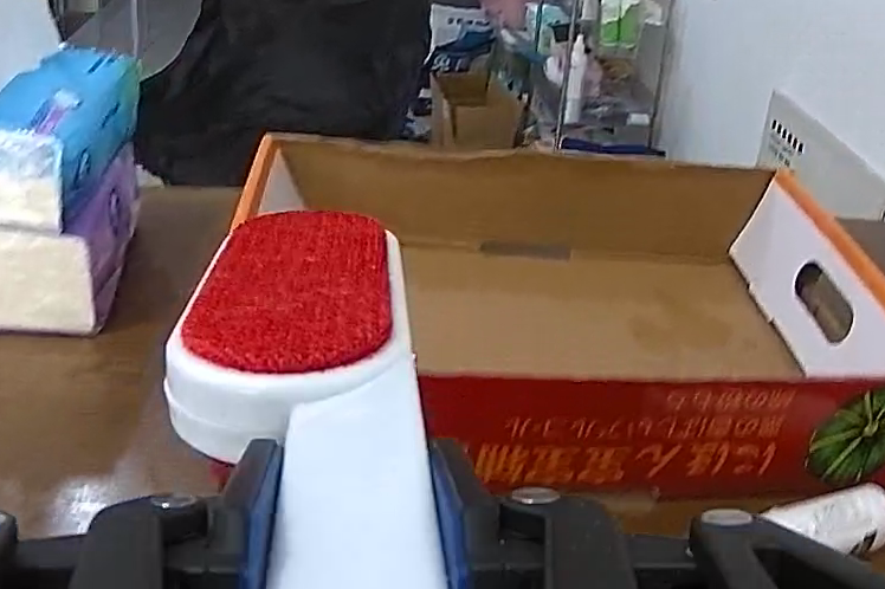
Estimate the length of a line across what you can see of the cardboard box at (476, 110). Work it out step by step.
Real span ≈ 23.9 cm
Edge pixels: (433, 110), (522, 110)
Span in the image = 522 - 433 = 89 px
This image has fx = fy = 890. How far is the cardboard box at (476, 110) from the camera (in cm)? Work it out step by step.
Depth = focal length × real span / span in the image = 890 × 23.9 / 89 = 239.0 cm
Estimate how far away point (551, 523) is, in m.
0.098
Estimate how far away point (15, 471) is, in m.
0.363
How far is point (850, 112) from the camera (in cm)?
123.6
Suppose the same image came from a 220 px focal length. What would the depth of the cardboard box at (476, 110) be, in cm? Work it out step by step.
Depth = focal length × real span / span in the image = 220 × 23.9 / 89 = 59.1 cm
